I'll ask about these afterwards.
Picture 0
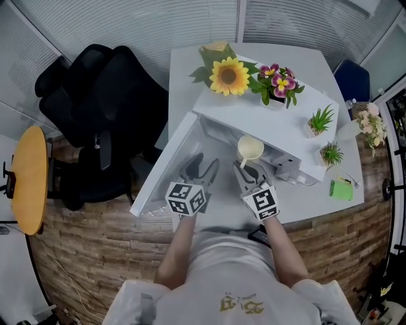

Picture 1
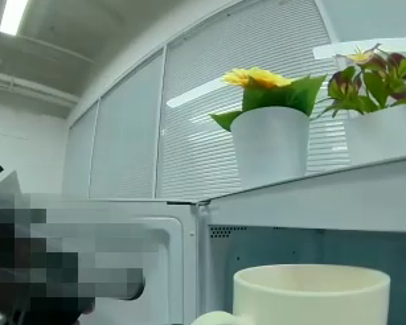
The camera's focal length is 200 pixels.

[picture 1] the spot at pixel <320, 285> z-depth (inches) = 4
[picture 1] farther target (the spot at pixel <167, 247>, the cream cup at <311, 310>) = spot at pixel <167, 247>
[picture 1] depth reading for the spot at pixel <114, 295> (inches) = 4
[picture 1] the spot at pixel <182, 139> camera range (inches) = 49
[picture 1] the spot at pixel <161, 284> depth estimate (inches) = 9
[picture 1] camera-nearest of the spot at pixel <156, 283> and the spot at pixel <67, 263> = spot at pixel <67, 263>
